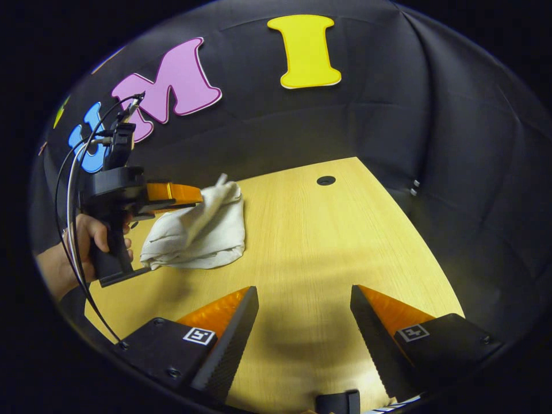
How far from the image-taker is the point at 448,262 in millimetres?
376

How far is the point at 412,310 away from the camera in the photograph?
0.076 m

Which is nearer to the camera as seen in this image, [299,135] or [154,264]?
[154,264]

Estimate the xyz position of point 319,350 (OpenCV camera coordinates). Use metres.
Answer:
(0.050, 0.221, 0.173)

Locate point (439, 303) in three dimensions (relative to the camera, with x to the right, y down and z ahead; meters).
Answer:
(0.227, 0.160, 0.149)

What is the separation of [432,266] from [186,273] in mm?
497

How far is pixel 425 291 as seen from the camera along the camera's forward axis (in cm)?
17.8

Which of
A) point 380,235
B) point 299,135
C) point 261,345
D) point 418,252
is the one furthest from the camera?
point 299,135

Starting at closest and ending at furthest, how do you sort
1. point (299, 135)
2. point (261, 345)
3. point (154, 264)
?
point (261, 345)
point (154, 264)
point (299, 135)

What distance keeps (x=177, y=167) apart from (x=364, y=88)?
0.664m

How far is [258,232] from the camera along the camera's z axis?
418 millimetres

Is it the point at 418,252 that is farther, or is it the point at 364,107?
the point at 364,107

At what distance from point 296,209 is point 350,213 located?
0.130 metres

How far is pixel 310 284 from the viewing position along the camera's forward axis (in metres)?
0.270

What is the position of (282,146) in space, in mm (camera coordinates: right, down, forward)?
(14, -214, 549)

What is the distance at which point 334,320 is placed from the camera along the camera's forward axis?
20.7 cm

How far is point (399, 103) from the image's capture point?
37.9 cm

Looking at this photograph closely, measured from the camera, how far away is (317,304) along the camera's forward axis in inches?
9.37

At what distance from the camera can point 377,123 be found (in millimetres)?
461

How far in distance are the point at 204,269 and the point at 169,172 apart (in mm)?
438

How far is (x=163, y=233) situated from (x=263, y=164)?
390 mm

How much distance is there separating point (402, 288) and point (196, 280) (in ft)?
1.289

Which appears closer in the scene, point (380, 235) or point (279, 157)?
point (380, 235)
